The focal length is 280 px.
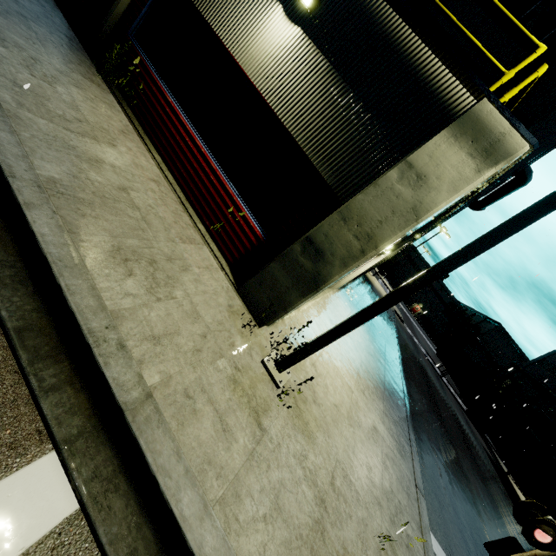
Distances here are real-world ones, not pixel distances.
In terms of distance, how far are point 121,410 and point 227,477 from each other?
1.30 m

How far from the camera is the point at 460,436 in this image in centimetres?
1786

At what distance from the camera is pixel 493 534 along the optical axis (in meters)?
10.5

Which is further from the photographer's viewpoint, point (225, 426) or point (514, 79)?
point (514, 79)

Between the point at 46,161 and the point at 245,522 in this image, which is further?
the point at 46,161

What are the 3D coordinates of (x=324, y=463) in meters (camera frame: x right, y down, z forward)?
(0.72, 2.86, 4.29)

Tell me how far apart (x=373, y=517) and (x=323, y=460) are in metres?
1.31

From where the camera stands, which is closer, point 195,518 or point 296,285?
point 195,518

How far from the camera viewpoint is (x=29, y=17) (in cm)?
520

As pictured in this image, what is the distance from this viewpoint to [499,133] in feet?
12.9

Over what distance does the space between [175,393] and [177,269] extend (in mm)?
1926

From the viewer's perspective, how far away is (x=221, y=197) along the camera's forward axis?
587 cm

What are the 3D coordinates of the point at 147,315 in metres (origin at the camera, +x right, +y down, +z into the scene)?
(-1.53, 0.44, 3.25)

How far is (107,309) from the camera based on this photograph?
9.37ft

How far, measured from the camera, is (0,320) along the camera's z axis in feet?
7.57

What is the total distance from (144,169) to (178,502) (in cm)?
517

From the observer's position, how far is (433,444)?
37.0 feet

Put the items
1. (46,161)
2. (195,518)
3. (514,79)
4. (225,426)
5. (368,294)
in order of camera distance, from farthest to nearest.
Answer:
1. (368,294)
2. (514,79)
3. (46,161)
4. (225,426)
5. (195,518)

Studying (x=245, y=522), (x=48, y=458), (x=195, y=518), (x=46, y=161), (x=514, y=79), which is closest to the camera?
(x=48, y=458)

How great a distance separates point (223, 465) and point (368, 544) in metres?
2.86

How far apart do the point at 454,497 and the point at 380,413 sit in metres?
5.20

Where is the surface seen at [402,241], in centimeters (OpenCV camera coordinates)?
(526, -156, 1173)

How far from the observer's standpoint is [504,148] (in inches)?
154
